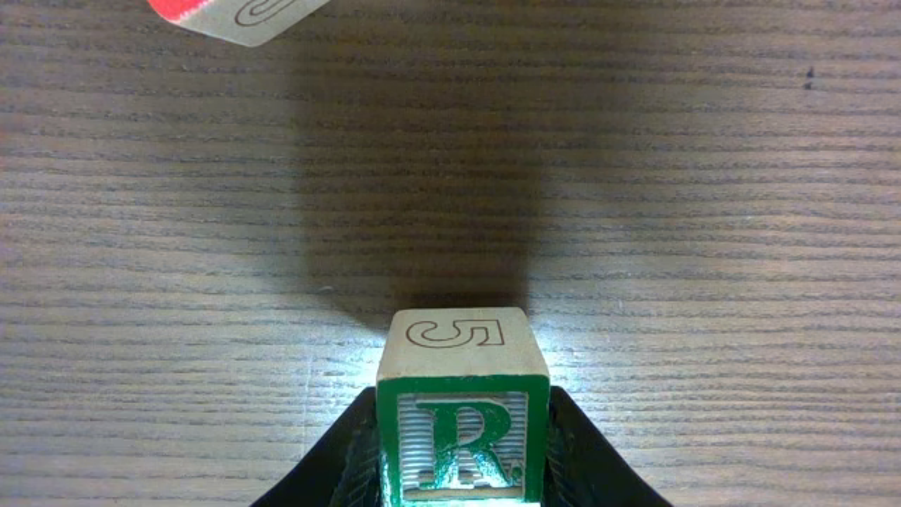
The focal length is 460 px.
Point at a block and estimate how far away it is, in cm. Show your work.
Location: (465, 382)
Opposite edges: (376, 409), (546, 403)
Span in the image = √((546 − 376)² + (409 − 403)²) = 170 px
True span ≈ 2.8 cm
Distance from the camera = focal length × true span / span in the image = 460 × 2.8 / 170 = 7.6 cm
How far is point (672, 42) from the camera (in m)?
0.094
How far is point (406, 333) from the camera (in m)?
0.091
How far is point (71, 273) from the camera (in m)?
0.104
